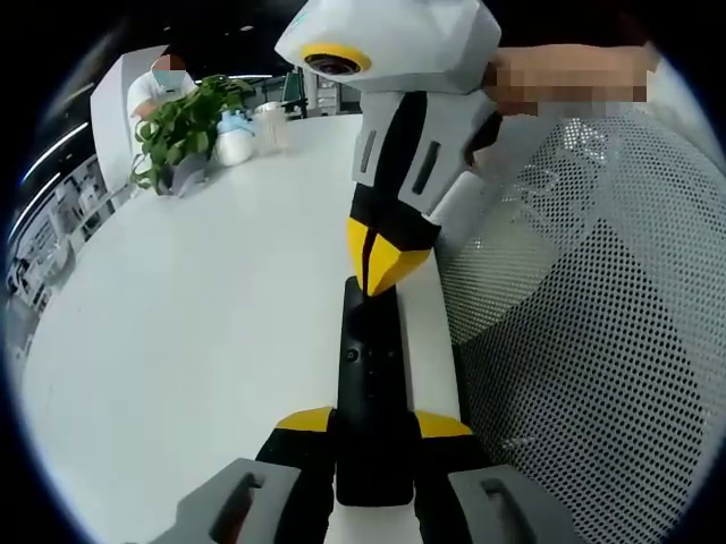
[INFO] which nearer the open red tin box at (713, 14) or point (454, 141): Not in view
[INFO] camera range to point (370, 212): 135 millimetres
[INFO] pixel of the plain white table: (204, 329)
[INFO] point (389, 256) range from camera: 130 millimetres
